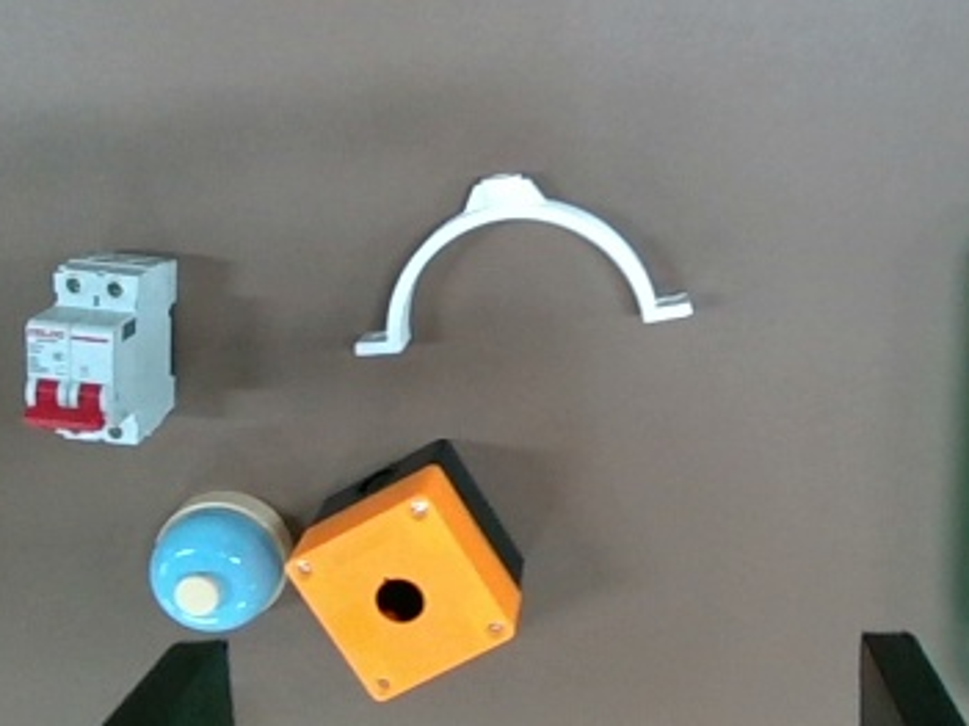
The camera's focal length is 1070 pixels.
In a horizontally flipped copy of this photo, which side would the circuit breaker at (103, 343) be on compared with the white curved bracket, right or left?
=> Right
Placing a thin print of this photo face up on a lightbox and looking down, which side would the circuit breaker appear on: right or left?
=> Left
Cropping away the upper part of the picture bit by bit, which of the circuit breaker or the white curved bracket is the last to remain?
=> The circuit breaker
